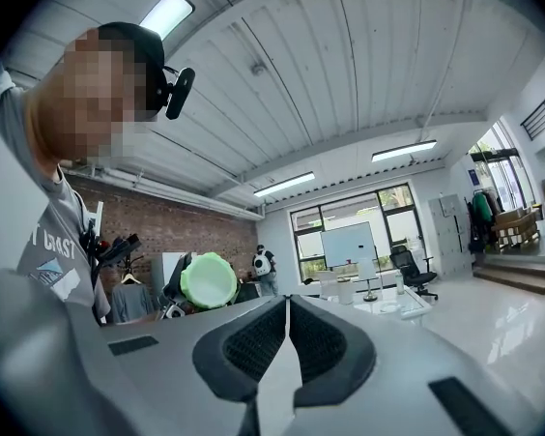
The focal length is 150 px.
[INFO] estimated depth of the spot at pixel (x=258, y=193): 275.7 cm
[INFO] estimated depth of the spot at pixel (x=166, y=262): 161.8 cm
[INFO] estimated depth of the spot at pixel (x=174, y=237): 233.1 cm
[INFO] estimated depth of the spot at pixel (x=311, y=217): 420.2 cm
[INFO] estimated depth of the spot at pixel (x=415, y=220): 277.3 cm
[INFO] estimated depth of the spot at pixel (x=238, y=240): 379.6 cm
